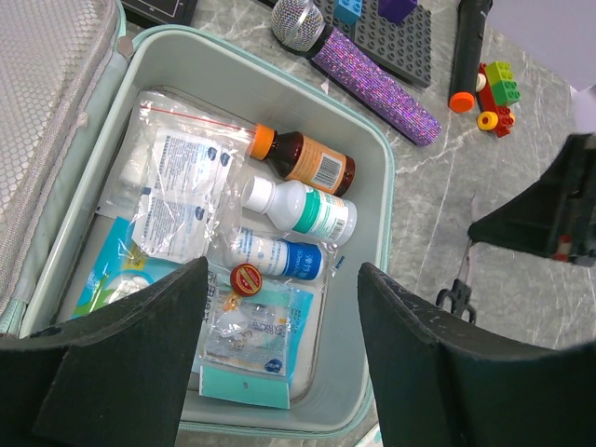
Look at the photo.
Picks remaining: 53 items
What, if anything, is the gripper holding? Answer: Nothing
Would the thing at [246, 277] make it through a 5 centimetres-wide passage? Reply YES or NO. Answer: YES
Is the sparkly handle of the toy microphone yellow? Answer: No, the sparkly handle of the microphone is purple.
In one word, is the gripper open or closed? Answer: Open
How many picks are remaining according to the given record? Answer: There are 53 items remaining to be picked.
